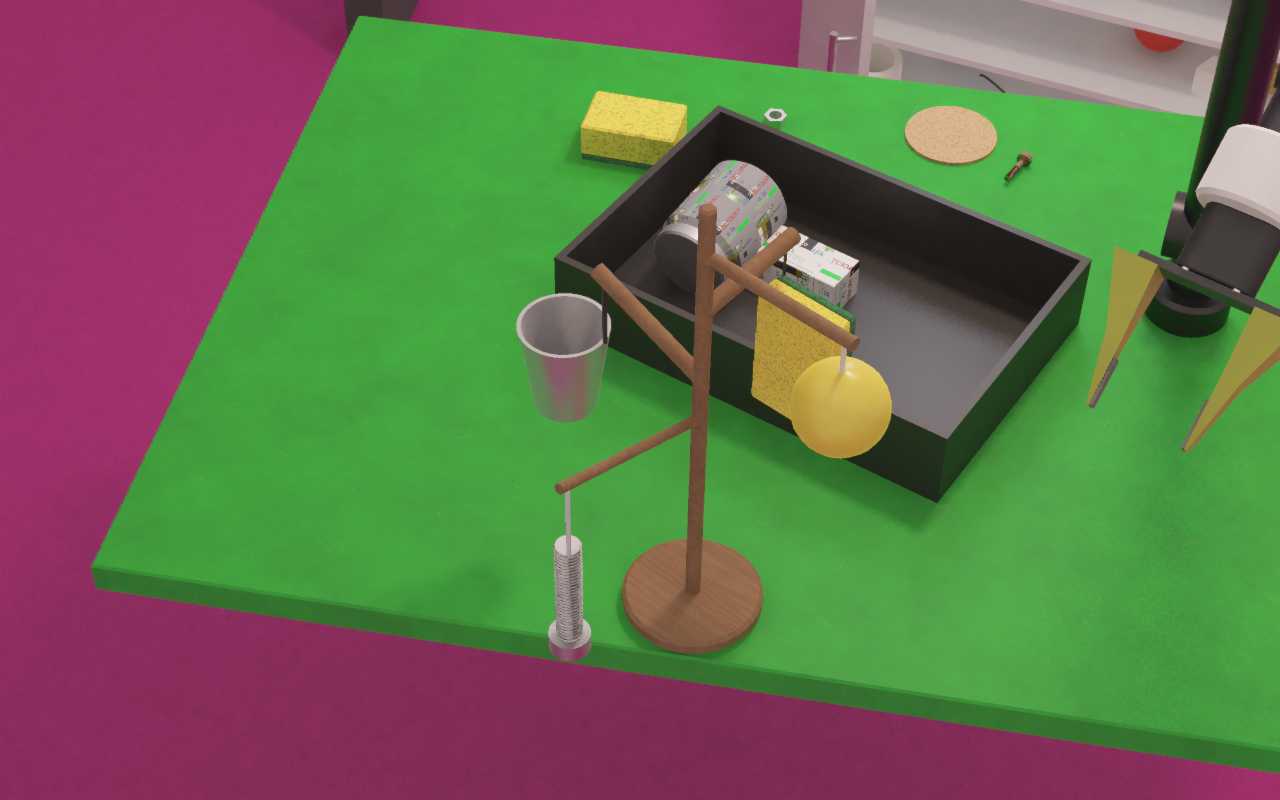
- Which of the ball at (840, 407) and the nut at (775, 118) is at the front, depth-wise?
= ball
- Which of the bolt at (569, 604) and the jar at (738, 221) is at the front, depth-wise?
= bolt
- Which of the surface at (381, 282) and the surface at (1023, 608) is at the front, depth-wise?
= surface at (1023, 608)
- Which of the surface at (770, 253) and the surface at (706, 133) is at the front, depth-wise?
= surface at (770, 253)
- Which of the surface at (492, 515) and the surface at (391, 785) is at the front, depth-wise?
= surface at (492, 515)
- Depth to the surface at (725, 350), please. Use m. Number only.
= 1.79
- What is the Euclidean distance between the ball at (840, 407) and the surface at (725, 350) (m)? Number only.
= 0.41
